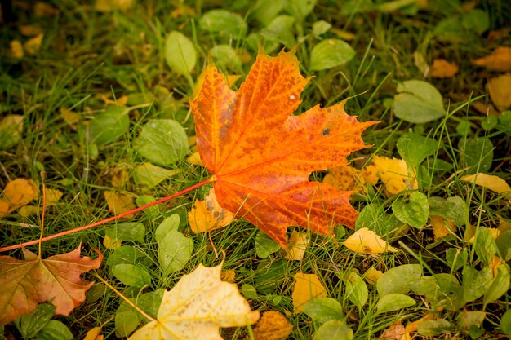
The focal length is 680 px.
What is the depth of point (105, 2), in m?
0.606
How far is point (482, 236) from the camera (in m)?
0.405
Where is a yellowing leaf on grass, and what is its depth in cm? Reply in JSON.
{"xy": [367, 242], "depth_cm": 41.8}
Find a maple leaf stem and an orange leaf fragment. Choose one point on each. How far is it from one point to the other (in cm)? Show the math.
Maple leaf stem: pixel (125, 298), depth ≈ 40.3 cm
Orange leaf fragment: pixel (273, 148), depth ≈ 41.5 cm
Gap in the image plane ≈ 12.6 cm
Depth gap = 41.5 - 40.3 = 1.2 cm
Straight-line distance = √(gap in the image plane² + depth gap²) = √(12.6² + 1.2²) = 12.7 cm
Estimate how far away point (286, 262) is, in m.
0.429
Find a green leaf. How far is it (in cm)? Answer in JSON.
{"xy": [162, 142], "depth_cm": 47.5}
